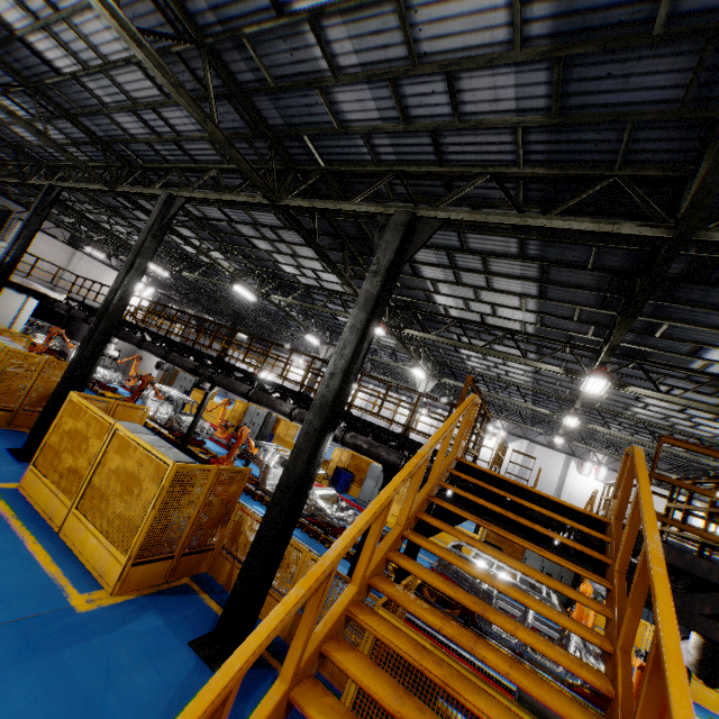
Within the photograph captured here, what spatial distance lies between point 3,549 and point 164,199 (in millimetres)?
8880

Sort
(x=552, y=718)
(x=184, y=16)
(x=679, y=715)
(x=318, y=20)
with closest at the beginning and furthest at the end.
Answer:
1. (x=679, y=715)
2. (x=552, y=718)
3. (x=318, y=20)
4. (x=184, y=16)

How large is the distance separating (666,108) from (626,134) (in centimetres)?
46

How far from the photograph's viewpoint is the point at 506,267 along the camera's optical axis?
9.34 meters

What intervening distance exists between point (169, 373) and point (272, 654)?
1838cm

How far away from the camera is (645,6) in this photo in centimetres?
371

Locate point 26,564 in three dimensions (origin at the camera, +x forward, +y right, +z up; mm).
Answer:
(5758, -5335, -3284)

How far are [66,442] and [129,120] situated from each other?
8.55 metres

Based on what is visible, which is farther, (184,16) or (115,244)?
(115,244)

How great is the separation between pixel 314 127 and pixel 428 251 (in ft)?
14.2

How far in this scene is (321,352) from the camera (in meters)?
25.1

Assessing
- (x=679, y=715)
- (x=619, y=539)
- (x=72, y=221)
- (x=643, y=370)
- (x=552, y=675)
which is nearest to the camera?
(x=679, y=715)

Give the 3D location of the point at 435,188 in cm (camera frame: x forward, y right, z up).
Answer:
(755, 159, 360)

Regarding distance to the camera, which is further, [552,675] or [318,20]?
[552,675]

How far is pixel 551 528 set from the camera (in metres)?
7.58

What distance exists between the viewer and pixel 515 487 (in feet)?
17.4

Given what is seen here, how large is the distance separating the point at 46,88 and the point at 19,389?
8484mm

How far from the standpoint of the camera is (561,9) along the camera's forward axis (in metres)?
4.00

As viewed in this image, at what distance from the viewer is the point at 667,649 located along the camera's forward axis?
89.0 inches

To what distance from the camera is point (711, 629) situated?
4.08 m

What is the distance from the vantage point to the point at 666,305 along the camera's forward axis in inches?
322

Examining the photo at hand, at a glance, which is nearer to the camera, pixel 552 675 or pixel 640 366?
pixel 552 675

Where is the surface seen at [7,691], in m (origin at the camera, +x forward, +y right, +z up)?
(3.91, -3.83, -3.61)
